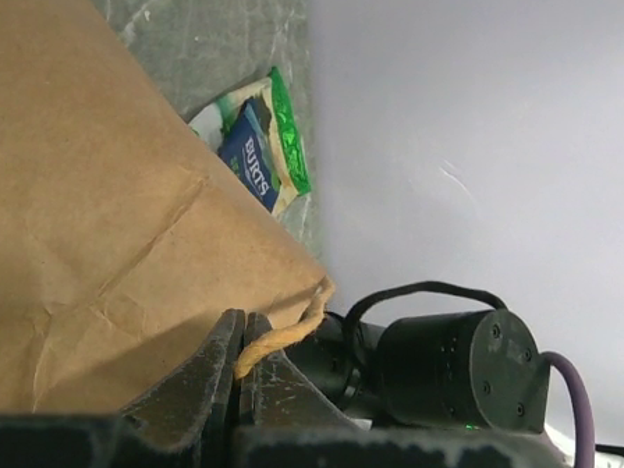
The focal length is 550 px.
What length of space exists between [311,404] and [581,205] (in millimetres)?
770

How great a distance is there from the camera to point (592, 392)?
0.818 metres

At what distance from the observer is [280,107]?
2.398 ft

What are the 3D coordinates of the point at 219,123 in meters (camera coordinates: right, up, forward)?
(-0.109, 0.129, 0.636)

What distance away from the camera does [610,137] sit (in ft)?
2.379

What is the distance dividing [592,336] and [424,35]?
49.2 centimetres

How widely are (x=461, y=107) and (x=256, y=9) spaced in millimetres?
317

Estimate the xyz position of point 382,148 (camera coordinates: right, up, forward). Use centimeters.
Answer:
(10.8, 13.3, 86.9)

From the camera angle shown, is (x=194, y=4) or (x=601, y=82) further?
(x=601, y=82)

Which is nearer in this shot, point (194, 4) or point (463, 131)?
point (194, 4)

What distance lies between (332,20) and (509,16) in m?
0.258

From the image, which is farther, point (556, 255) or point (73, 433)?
point (556, 255)

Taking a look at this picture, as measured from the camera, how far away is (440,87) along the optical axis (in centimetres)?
80.6

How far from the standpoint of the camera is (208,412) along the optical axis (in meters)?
0.079

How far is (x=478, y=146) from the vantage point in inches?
31.62

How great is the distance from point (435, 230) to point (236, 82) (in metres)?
0.384

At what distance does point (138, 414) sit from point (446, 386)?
0.193m

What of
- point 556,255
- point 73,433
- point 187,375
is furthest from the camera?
point 556,255

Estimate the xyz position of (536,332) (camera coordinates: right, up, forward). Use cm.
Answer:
(33.4, -14.7, 83.1)

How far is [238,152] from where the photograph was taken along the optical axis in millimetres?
660

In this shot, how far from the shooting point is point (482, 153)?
80.2cm

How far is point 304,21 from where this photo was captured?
829 mm

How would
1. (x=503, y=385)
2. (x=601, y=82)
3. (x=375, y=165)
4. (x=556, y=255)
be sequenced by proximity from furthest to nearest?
(x=375, y=165) → (x=556, y=255) → (x=601, y=82) → (x=503, y=385)
